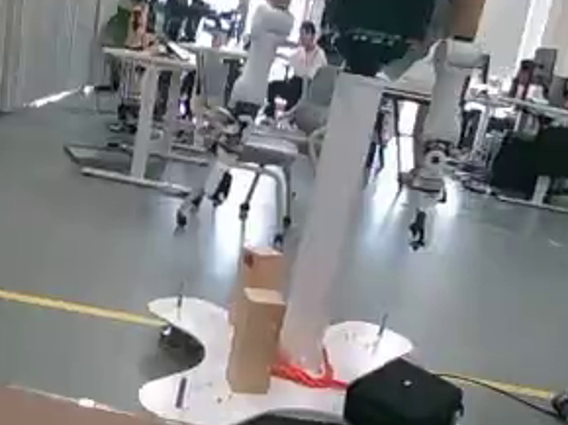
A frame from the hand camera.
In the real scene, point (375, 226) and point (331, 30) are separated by 2.79 metres, point to point.
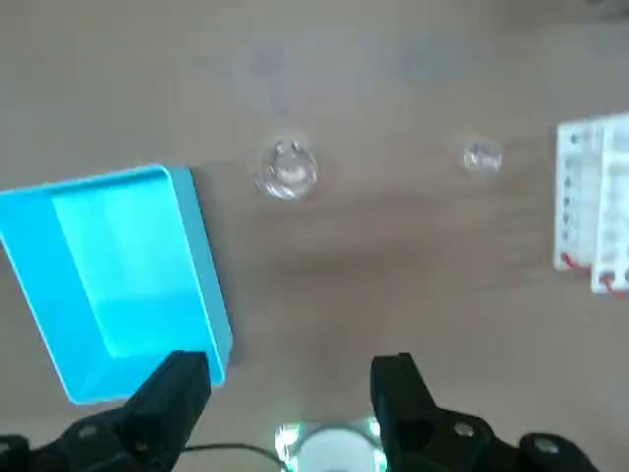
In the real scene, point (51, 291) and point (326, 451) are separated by 0.52 metres, point to point.
